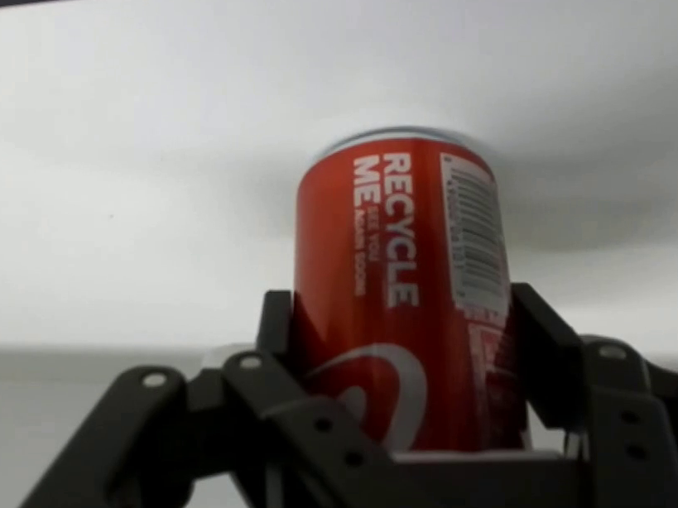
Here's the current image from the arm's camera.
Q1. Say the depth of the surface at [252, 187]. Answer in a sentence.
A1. Relative to the camera, the surface at [252, 187] sits at a depth of 18.6 centimeters.

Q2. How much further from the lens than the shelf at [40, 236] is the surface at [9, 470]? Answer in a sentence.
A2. The surface at [9, 470] is farther from the camera than the shelf at [40, 236] by 16.5 centimeters.

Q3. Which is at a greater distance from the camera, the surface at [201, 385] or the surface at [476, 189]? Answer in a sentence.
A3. Seen from the camera, of the surface at [201, 385] and the surface at [476, 189] the further one is the surface at [476, 189].

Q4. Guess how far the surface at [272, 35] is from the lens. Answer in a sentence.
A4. The depth at the surface at [272, 35] is 13.3 centimeters.

